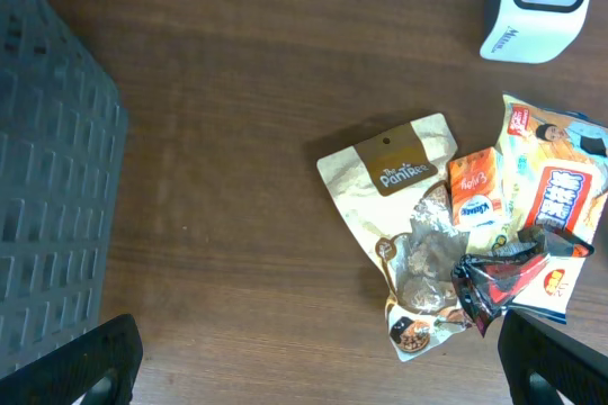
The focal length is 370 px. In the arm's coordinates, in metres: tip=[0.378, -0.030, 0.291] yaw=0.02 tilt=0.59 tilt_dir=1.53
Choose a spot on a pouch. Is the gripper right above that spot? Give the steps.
Pouch: at (395, 192)
Spot straight below the gripper: (310, 270)
Offset right in the picture ≈ 0.084 m
Offset up in the picture ≈ 0.078 m
Picture right, in the arm's axes = (cos(yaw), sin(yaw)) = (cos(0.02), sin(0.02)) = (1.000, 0.020)
Picture up, in the arm's axes = (-sin(yaw), cos(yaw)) = (-0.020, 1.000)
Move = offset right × picture right + offset up × picture up = 0.084 × (1.000, 0.020) + 0.078 × (-0.020, 1.000) = (0.082, 0.080) m
Target = tip + move = (0.378, -0.030) + (0.082, 0.080) = (0.460, 0.050) m
Length of the move = √(0.082² + 0.080²) = 0.115 m
Lined up (within 0.02 m)? 0.115 ≥ 0.02, so no
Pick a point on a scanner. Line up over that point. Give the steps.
Scanner: at (530, 27)
Spot straight below the gripper: (310, 270)
Offset right in the picture ≈ 0.223 m
Offset up in the picture ≈ 0.250 m
Picture right, in the arm's axes = (cos(yaw), sin(yaw)) = (cos(0.02), sin(0.02)) = (1.000, 0.020)
Picture up, in the arm's axes = (-sin(yaw), cos(yaw)) = (-0.020, 1.000)
Move = offset right × picture right + offset up × picture up = 0.223 × (1.000, 0.020) + 0.250 × (-0.020, 1.000) = (0.218, 0.254) m
Target = tip + move = (0.378, -0.030) + (0.218, 0.254) = (0.596, 0.224) m
Length of the move = √(0.218² + 0.254²) = 0.335 m
Lined up already (within 0.02 m)? 0.335 ≥ 0.02, so no
